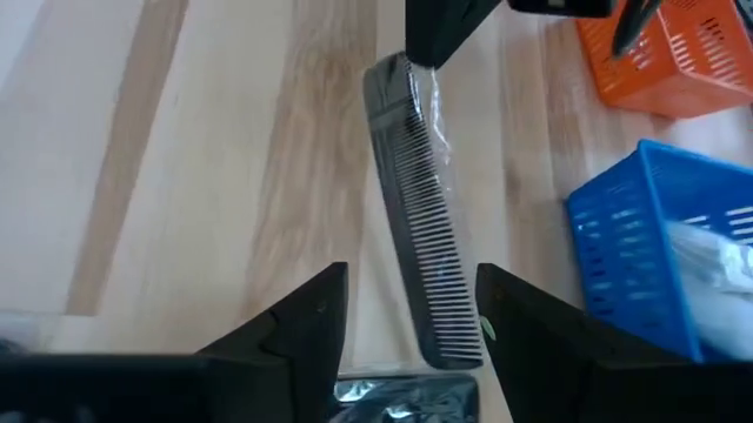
Prompt: Side of the blue bin at 667,183 with respect to the end effector: left or right?
Response: Right.

Prompt: If the hand keeps moving straight where it points, how far until the fingertips are level with the blue bin at 667,183? Answer in inches.
Response: Approximately 5.1 inches.

